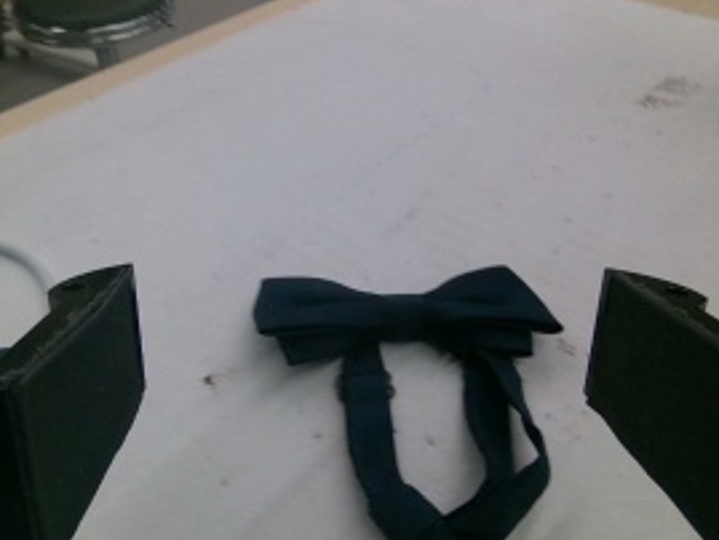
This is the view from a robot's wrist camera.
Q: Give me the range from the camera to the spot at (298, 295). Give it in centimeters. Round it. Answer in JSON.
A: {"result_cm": 24}
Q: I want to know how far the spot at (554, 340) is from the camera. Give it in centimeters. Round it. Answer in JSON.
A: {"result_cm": 25}
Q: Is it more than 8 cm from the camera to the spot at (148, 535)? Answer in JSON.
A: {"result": true}
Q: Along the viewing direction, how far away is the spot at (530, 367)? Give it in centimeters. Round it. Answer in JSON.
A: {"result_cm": 24}
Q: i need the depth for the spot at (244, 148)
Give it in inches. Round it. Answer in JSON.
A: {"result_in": 14}
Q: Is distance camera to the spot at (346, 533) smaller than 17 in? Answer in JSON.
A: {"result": true}
